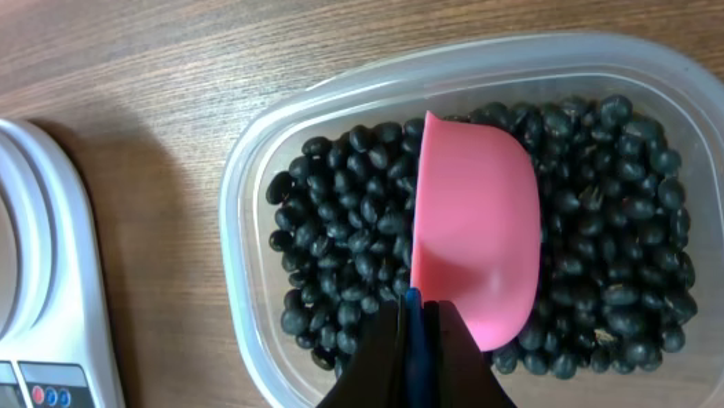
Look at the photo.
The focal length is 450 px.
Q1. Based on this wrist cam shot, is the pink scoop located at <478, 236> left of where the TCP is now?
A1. No

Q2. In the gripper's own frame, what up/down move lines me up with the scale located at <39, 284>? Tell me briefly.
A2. You'd move 10.3 centimetres down.

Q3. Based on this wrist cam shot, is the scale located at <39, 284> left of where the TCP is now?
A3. Yes

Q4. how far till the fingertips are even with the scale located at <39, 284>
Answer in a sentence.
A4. The axial distance from the jaws to the scale located at <39, 284> is 13.2 centimetres.

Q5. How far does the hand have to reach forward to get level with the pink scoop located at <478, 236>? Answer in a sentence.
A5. The pink scoop located at <478, 236> lies ahead of the gripper tips, along the gripper axis, by 2.9 centimetres.

